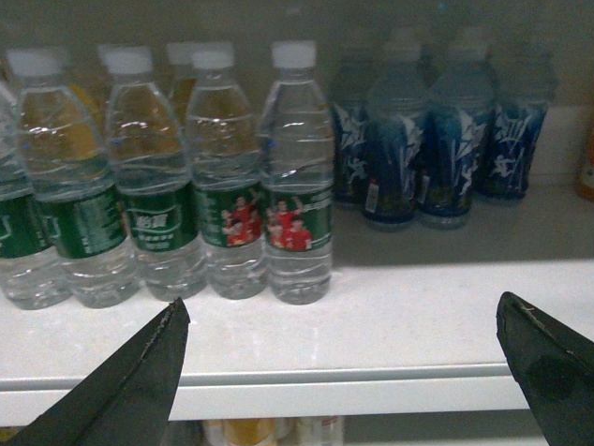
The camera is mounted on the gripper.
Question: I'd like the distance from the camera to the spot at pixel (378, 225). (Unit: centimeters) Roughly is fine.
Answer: 48cm

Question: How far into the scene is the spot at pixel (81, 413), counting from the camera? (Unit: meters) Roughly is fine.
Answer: 0.06m

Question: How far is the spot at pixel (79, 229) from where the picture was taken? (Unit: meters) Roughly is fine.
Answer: 0.32m

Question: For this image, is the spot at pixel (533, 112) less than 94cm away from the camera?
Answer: yes

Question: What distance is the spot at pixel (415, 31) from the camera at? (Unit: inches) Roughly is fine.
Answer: 16in

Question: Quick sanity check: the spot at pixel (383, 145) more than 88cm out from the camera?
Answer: no

